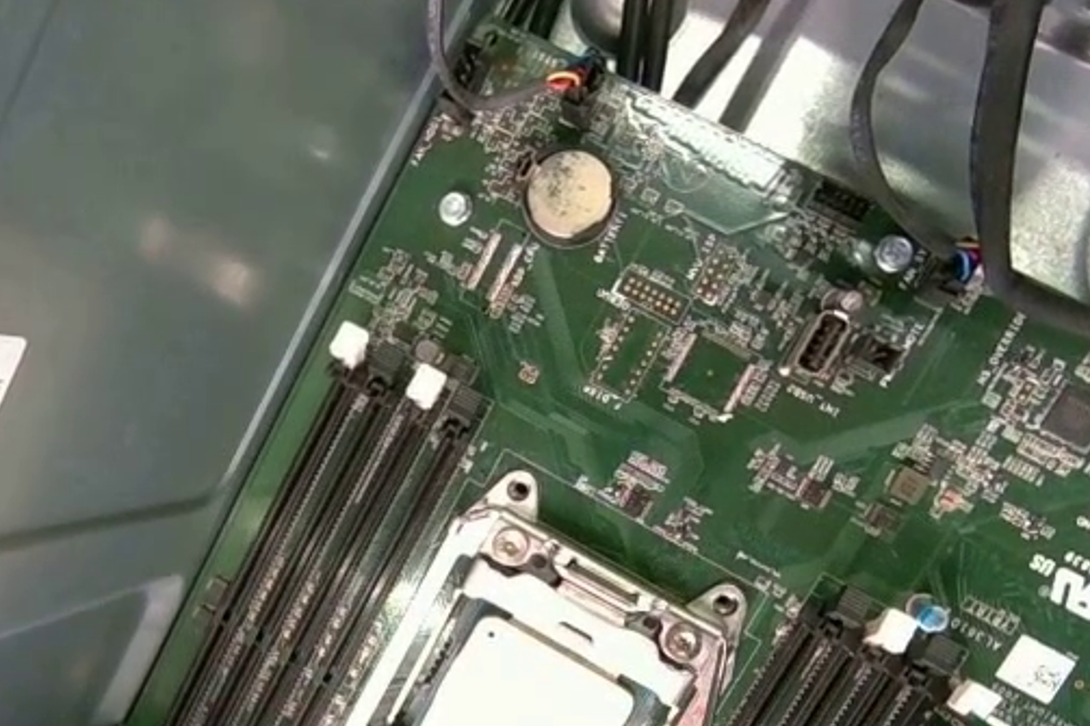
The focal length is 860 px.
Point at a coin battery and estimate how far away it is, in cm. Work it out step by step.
Location: (566, 196)
Endpoints: (569, 148), (569, 245)
Size in pixels = 245 - 148 = 97 px
Physical size: about 2.2 cm
Distance = focal length * physical size / size in pixels = 860 * 2.2 / 97 = 19.5 cm
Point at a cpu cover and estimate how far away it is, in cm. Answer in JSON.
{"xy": [605, 571], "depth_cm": 20.4}
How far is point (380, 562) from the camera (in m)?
0.215
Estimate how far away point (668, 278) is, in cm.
20.0
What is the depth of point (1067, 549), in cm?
19.0
